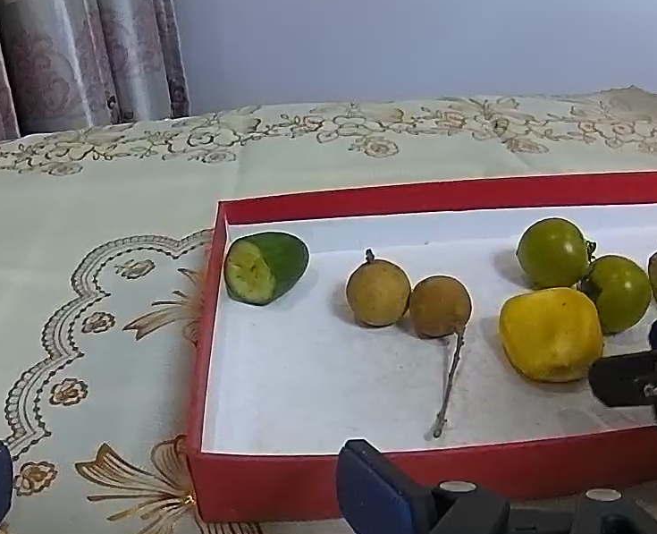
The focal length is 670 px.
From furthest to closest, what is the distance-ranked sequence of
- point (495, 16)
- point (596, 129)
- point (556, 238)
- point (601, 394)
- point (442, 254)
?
1. point (495, 16)
2. point (596, 129)
3. point (442, 254)
4. point (556, 238)
5. point (601, 394)

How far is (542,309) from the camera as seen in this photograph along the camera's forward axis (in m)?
0.270

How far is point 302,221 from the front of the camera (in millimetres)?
361

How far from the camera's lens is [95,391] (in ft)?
0.896

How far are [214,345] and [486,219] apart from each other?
0.171 metres

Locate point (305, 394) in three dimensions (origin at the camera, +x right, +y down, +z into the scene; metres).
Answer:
(-0.009, 0.051, 0.268)

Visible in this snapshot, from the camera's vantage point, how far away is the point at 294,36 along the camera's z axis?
1.210 meters

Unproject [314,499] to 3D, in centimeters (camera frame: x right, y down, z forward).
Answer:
(-0.3, 7.4, 20.6)

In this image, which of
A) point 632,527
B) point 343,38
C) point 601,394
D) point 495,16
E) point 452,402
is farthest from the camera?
point 343,38

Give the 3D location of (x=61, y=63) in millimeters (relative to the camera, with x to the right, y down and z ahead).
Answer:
(-351, -280, 825)

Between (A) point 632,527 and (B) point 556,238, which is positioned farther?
(B) point 556,238

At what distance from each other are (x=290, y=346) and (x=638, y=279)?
164 mm

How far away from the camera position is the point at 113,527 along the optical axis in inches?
8.29

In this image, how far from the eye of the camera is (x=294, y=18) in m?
1.192

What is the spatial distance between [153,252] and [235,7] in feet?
3.179

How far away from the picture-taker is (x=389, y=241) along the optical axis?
1.200 ft

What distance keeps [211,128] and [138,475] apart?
0.374m

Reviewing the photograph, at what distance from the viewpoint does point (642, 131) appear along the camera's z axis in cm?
52.9

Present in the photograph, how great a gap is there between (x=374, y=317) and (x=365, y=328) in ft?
0.033

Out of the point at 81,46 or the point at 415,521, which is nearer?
the point at 415,521

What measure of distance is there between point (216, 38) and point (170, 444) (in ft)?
3.737

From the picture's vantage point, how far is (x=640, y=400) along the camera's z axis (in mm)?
216

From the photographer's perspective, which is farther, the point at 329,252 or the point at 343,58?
the point at 343,58
